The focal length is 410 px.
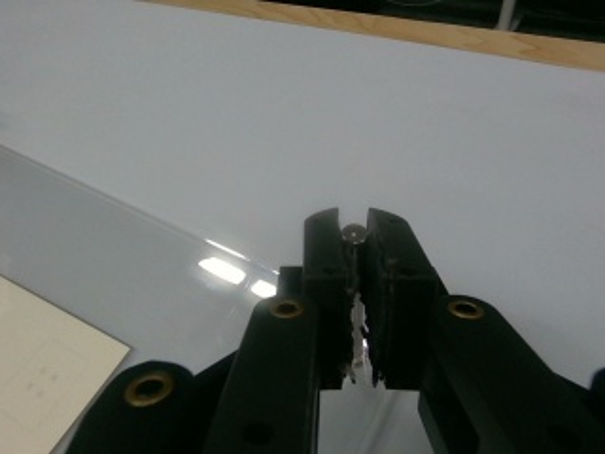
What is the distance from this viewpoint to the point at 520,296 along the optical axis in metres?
0.147

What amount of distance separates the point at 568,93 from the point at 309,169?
0.148 meters

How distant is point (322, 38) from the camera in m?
0.295

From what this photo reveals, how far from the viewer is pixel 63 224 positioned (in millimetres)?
202

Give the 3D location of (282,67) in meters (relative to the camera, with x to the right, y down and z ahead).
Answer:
(-0.013, -0.107, 0.275)

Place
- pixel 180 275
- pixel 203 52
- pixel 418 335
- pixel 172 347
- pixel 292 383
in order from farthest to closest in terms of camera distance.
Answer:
pixel 203 52, pixel 180 275, pixel 172 347, pixel 418 335, pixel 292 383

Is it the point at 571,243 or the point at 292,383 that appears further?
the point at 571,243

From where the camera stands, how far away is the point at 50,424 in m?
0.139

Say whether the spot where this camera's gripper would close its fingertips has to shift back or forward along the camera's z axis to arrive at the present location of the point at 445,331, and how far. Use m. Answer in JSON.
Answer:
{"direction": "back", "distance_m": 0.046}

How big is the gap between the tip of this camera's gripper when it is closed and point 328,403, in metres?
0.053

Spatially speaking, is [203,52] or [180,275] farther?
[203,52]

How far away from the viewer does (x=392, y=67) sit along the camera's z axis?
10.18 inches

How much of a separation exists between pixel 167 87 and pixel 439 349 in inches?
10.41

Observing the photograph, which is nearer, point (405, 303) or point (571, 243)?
point (405, 303)

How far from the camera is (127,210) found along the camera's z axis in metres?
0.202

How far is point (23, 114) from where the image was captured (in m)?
0.279

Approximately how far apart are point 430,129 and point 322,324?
0.539 ft

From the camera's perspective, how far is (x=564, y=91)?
0.722ft

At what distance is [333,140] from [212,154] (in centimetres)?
6.6

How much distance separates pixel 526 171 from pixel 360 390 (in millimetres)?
128

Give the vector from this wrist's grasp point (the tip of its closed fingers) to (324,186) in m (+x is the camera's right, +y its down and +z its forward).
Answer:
(-0.001, -0.026, 0.084)

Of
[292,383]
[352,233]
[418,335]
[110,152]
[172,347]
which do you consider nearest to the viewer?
[292,383]

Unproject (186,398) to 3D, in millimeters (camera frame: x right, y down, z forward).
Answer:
(-16, 23, 56)

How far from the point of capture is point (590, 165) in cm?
18.3

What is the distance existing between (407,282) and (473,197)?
0.122 metres

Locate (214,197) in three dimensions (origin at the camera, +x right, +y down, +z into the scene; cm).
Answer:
(-4.3, -1.4, 20.1)

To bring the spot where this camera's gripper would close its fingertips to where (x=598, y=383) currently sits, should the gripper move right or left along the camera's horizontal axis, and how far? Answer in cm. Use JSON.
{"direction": "right", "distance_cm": 3.0}
